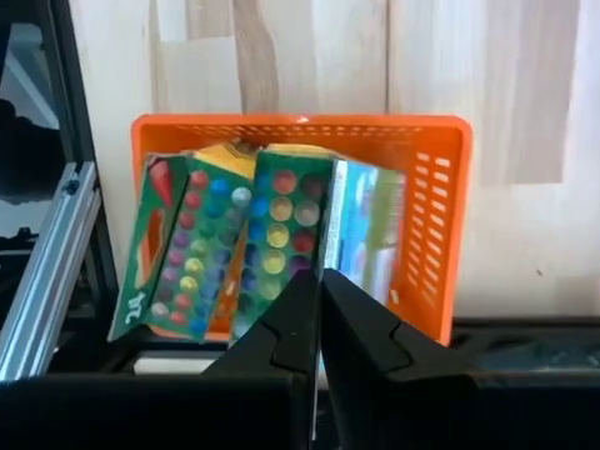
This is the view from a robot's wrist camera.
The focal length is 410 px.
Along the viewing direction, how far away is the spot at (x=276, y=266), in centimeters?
12.6cm
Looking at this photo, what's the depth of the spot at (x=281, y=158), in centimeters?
12.5cm
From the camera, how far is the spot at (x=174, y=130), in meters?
0.196m
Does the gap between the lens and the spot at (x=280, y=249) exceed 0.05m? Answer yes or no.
yes
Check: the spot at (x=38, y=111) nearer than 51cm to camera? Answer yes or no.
yes
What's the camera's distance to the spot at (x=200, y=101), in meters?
0.243m
